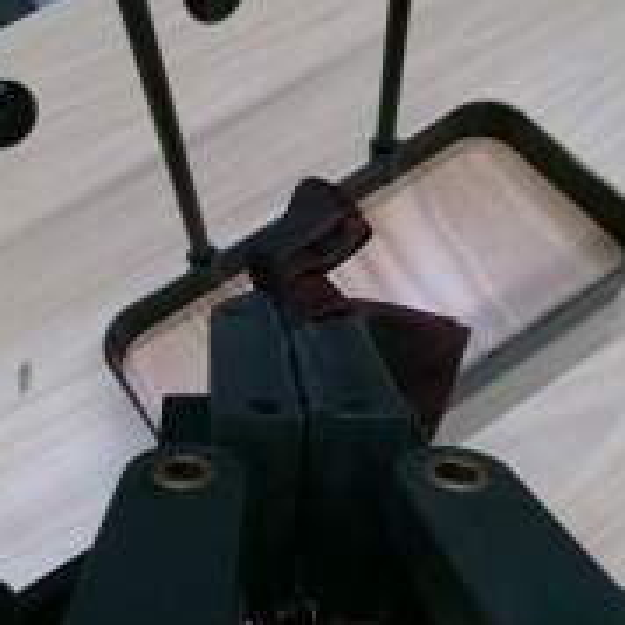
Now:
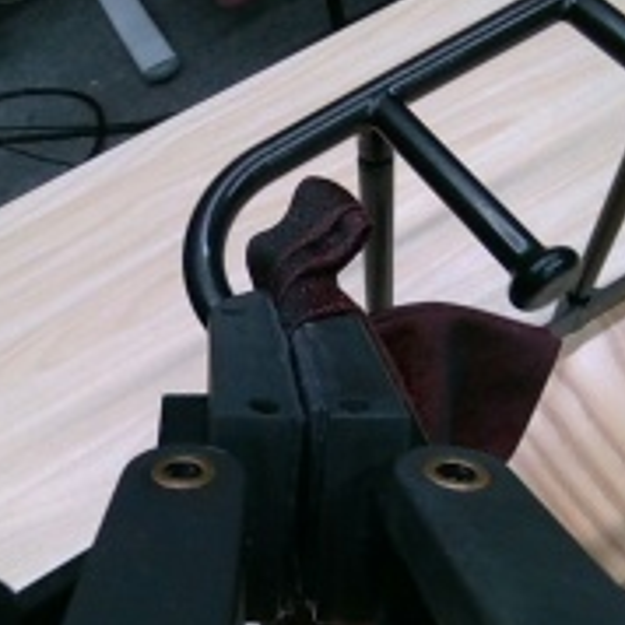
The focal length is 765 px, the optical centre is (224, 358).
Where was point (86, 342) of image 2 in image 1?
out of view
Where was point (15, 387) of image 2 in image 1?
out of view
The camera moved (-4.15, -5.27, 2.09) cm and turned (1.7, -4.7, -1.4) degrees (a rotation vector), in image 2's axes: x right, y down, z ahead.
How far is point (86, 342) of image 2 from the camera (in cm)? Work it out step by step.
In image 1: out of view, so can't triangulate
Depth by eye ~ 37.1 cm
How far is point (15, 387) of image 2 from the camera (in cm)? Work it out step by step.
In image 1: out of view, so can't triangulate
Depth by eye ~ 36.8 cm
